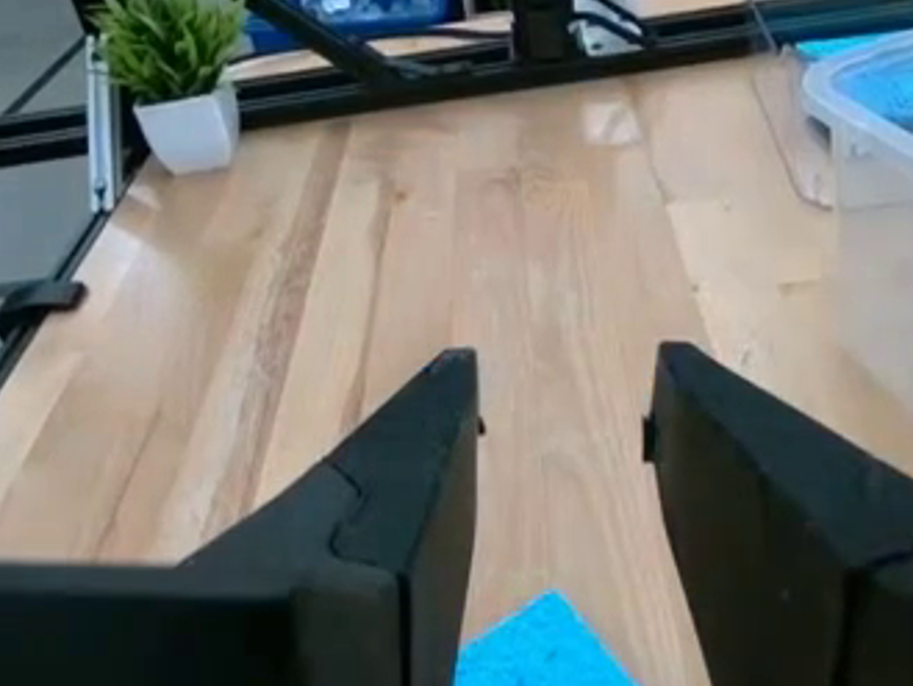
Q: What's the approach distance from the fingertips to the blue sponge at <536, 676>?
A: 15cm
